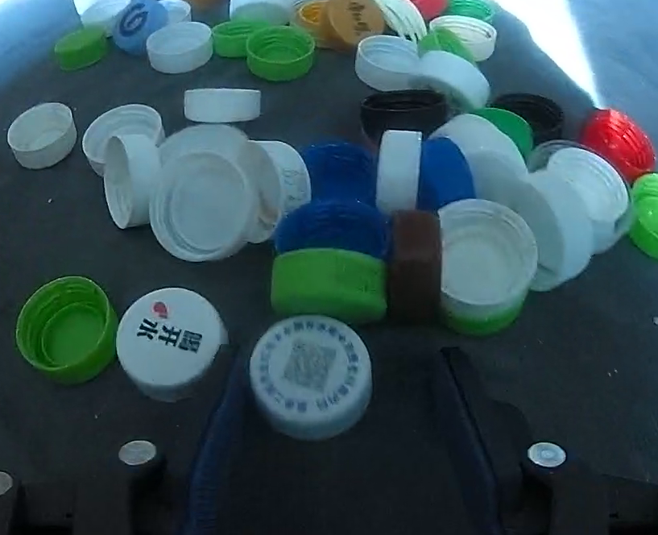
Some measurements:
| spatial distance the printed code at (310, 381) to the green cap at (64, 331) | 7.8 cm. |
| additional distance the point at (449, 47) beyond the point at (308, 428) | 8.4 cm. |
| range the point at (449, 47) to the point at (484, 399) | 15.4 cm. |
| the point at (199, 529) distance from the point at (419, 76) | 15.9 cm. |
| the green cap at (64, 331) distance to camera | 13.3 cm. |
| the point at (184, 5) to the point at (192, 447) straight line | 23.0 cm. |
